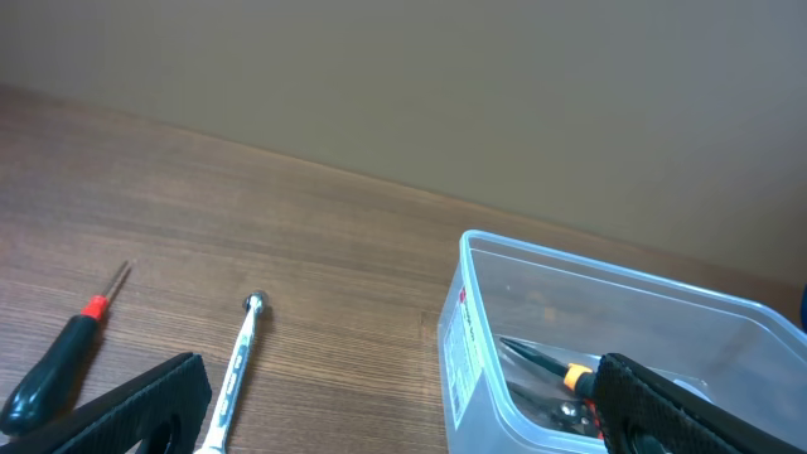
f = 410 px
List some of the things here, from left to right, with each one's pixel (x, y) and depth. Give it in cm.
- black red screwdriver: [39, 396]; 21.5 cm
- clear plastic bin: [742, 356]; 38.0 cm

